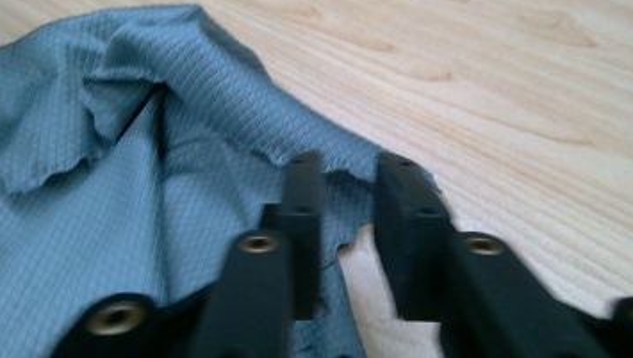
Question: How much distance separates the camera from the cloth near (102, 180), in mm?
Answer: 142 mm.

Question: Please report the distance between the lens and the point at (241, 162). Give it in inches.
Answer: Depth: 5.5 in.

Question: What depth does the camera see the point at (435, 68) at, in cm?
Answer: Depth: 18.7 cm.

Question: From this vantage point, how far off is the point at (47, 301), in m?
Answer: The camera is 0.111 m from the point at (47, 301).

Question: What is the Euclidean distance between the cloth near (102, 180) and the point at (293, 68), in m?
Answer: It's about 0.100 m.

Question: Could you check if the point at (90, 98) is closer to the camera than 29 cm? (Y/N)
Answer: Y

